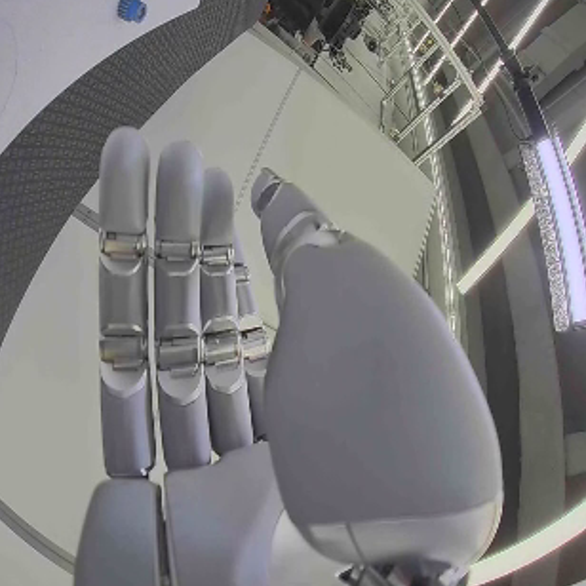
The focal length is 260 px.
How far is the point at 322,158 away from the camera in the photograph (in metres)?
1.19

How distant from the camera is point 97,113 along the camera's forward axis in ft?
0.67

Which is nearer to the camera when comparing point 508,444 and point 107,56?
point 107,56

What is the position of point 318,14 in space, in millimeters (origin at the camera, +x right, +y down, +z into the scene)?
(175, -1550, 1374)

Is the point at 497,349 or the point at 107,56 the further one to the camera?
the point at 497,349

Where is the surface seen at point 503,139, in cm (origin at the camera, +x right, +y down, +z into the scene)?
(245.4, -142.3, 218.7)

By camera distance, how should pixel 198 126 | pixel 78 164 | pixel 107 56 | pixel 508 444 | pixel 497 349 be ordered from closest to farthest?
pixel 107 56 → pixel 78 164 → pixel 198 126 → pixel 508 444 → pixel 497 349

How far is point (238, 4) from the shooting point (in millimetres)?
372

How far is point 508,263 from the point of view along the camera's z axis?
191.3 cm

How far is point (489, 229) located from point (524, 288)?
633mm

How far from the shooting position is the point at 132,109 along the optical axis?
0.27 meters

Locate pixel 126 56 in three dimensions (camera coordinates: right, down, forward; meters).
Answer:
(-0.176, -0.198, 0.192)

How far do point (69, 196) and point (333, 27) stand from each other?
6.137 feet

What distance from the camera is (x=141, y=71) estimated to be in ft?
0.78

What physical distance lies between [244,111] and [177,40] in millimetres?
905

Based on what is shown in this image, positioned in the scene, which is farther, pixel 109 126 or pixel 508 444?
pixel 508 444

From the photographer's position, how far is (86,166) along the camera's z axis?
0.737 feet

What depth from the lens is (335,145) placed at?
1.20 meters

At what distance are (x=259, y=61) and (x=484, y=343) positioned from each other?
2.46 meters

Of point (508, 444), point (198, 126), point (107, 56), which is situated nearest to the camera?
point (107, 56)

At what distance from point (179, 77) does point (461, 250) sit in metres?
2.71

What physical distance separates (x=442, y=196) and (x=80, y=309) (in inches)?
106.68

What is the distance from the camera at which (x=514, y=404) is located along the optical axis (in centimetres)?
148.8
